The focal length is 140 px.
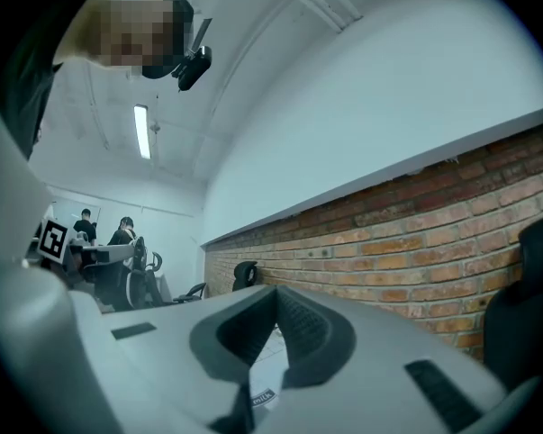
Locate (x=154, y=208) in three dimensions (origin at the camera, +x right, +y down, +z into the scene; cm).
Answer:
(-270.8, -19.5, 257.7)

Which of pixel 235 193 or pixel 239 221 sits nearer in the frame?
pixel 239 221

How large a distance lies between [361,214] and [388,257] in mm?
204

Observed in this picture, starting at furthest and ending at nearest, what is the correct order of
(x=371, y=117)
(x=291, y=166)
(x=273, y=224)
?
1. (x=273, y=224)
2. (x=291, y=166)
3. (x=371, y=117)

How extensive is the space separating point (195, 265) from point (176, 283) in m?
0.582

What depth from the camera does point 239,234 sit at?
1479mm

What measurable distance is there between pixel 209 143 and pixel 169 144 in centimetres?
90.3

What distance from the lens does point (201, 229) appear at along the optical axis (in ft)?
10.074

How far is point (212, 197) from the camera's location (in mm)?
2561

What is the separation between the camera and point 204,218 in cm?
286.9

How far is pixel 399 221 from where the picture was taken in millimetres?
374

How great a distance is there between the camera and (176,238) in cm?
275.1

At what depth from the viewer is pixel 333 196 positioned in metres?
0.544

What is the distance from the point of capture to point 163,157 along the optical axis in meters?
2.545

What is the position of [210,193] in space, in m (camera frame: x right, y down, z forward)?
(-1.383, -0.537, 2.884)

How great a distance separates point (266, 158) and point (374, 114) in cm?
76.1

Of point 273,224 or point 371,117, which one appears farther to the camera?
point 273,224

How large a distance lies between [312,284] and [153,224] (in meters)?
3.421

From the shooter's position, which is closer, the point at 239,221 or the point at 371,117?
the point at 371,117

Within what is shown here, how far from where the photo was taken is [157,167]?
109.74 inches

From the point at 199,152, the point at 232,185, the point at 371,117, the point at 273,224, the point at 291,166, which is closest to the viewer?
the point at 371,117

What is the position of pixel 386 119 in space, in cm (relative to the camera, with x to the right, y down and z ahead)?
(40.5, -34.8, 32.0)

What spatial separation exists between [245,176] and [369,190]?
3.531 ft
